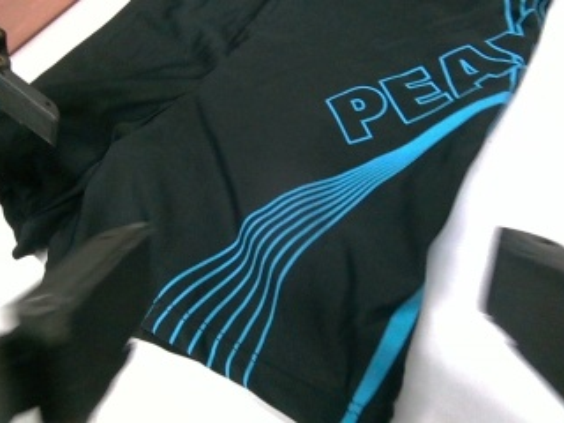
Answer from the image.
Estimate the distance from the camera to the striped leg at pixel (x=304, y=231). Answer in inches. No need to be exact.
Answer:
7
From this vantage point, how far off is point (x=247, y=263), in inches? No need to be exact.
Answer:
7
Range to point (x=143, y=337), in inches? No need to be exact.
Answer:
7
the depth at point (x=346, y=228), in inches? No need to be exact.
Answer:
7
